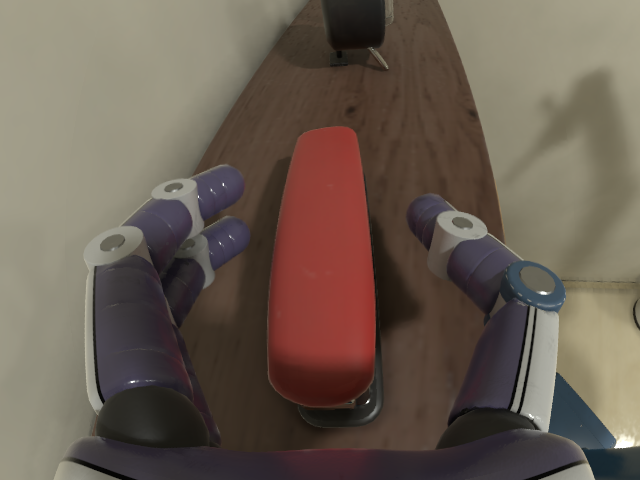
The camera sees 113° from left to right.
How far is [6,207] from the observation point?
0.097 metres

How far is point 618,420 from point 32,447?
2.119 m

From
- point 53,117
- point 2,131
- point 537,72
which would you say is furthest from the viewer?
point 537,72

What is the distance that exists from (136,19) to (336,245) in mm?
197

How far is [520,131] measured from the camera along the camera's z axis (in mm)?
805

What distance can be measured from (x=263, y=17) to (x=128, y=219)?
1.162 ft

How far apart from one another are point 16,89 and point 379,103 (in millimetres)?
245

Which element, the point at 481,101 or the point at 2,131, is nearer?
the point at 2,131

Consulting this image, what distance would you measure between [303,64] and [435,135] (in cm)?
17.5

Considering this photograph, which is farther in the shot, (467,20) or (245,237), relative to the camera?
(467,20)

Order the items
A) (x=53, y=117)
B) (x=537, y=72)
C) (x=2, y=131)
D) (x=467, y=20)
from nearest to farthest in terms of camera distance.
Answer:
(x=2, y=131)
(x=53, y=117)
(x=467, y=20)
(x=537, y=72)

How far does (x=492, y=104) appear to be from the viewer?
2.496 ft

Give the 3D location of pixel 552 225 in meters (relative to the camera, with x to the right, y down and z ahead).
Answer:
(0.965, -0.060, 1.107)

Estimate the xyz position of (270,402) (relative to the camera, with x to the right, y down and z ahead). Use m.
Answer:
(-0.023, 0.075, 0.137)

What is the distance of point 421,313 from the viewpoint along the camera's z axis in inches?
5.80

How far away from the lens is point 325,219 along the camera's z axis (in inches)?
4.55

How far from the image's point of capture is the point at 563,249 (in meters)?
1.217

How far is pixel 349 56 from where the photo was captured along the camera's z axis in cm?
30.0

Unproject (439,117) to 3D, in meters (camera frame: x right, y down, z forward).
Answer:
(0.090, -0.092, 0.222)

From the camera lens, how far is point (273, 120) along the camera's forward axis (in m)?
0.255

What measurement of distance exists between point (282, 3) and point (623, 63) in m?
0.877

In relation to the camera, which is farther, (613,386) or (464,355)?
(613,386)

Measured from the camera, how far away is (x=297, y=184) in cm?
13.3
